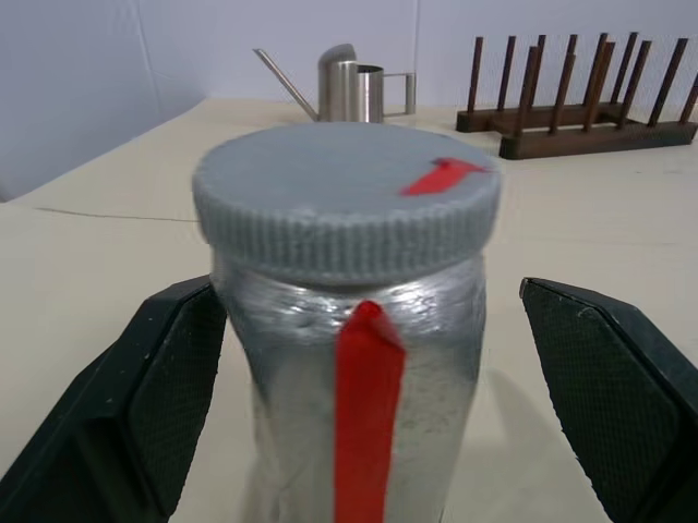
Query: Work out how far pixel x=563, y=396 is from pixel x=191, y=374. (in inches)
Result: 3
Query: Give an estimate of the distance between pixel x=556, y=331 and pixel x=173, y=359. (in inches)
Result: 3
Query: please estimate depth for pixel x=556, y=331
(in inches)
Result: 3
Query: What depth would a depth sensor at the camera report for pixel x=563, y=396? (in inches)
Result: 3
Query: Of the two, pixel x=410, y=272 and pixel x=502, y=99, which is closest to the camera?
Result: pixel x=410, y=272
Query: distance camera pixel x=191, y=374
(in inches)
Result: 3
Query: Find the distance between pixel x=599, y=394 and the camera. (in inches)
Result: 3
